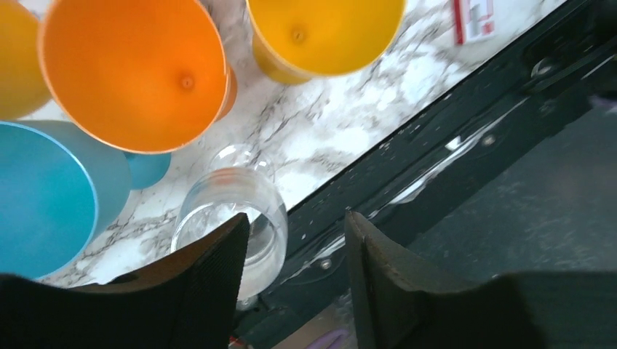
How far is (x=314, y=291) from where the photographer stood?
377mm

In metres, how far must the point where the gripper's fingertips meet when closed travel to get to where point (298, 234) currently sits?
0.216

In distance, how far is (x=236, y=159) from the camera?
1.079 feet

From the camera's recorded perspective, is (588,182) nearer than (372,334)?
No

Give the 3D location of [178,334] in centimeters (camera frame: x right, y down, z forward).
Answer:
(-2.8, 3.3, 6.6)

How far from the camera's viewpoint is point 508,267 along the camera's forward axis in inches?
16.55

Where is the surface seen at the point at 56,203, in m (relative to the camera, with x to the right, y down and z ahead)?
(-0.162, 0.016, 0.198)

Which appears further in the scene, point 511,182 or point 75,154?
point 511,182

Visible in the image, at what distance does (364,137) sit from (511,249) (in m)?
0.258

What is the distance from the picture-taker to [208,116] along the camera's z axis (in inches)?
6.79

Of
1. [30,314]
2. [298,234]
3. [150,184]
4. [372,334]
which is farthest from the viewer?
[298,234]

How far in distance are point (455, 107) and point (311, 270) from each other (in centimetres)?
25.1

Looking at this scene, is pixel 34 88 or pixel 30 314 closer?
pixel 30 314

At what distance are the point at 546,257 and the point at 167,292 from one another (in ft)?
1.689

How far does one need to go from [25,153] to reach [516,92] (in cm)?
45.4

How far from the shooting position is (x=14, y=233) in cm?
17.3

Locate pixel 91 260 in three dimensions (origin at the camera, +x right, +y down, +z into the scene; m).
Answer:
(-0.231, 0.087, 0.327)

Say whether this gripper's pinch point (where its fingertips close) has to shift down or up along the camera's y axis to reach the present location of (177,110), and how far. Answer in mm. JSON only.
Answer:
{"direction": "up", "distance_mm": 67}

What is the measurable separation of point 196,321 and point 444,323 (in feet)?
0.192

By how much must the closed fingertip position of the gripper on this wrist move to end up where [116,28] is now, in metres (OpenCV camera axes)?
(-0.100, -0.101, 0.022)

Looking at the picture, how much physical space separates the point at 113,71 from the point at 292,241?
0.799 ft

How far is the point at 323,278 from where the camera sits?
0.375 meters

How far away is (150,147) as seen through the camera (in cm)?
16.0

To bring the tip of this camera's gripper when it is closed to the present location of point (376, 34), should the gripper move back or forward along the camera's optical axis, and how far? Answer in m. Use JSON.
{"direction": "forward", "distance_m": 0.027}

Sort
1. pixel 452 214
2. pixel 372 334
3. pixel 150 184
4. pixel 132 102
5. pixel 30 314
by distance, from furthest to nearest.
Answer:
pixel 452 214
pixel 150 184
pixel 132 102
pixel 372 334
pixel 30 314

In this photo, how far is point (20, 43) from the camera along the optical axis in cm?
15.8

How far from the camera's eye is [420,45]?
334 millimetres
